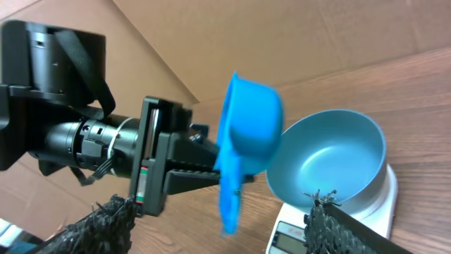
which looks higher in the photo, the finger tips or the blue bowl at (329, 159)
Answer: the blue bowl at (329, 159)
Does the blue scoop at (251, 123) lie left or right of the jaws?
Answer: right
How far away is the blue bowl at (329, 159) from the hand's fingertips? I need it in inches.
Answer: 13.3
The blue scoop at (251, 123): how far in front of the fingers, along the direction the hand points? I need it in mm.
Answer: 73
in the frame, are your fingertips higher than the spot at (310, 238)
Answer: yes
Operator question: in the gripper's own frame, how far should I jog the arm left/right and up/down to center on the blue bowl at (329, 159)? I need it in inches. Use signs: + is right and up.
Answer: 6.9, -5.4
